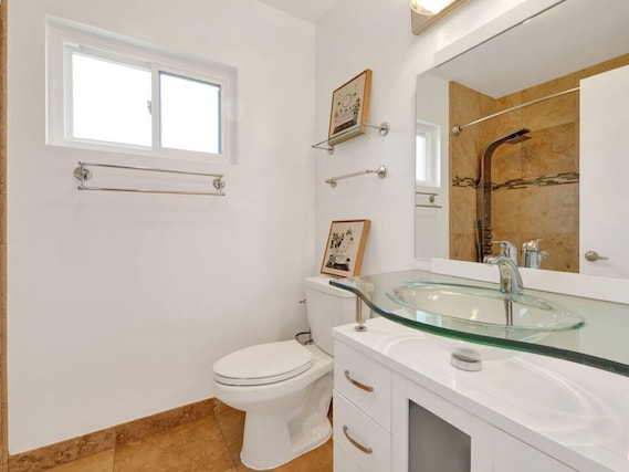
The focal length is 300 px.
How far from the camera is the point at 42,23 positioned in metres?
1.35

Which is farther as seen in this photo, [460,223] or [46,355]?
[46,355]

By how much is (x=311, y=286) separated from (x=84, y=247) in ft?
3.54

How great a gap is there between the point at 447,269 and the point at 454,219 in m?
0.20

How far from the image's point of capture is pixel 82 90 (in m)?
1.53

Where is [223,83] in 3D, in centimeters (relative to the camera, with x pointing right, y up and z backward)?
(-53, 91, -180)

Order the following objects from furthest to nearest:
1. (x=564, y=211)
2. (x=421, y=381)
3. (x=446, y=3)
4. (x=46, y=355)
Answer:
(x=46, y=355) → (x=446, y=3) → (x=564, y=211) → (x=421, y=381)

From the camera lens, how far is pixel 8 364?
131 cm

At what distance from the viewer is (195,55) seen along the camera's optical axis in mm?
1652

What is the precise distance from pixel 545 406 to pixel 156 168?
5.64 ft

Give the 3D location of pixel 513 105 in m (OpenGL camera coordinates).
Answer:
(0.68, 0.44, -0.98)

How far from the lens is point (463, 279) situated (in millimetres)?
1086

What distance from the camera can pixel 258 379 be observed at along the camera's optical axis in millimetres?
1226

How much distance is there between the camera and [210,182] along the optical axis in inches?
66.2

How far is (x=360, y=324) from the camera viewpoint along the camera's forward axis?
37.9 inches

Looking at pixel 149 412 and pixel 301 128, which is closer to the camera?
pixel 149 412

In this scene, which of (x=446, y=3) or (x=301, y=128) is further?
(x=301, y=128)

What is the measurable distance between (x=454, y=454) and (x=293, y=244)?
1390mm

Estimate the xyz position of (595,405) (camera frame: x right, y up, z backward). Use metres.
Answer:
(0.54, -0.33, -0.55)

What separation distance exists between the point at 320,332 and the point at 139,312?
2.98ft

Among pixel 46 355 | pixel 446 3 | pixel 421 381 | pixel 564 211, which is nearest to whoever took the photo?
pixel 421 381

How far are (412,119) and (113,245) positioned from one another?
1.52m

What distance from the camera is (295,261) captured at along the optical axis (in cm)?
194
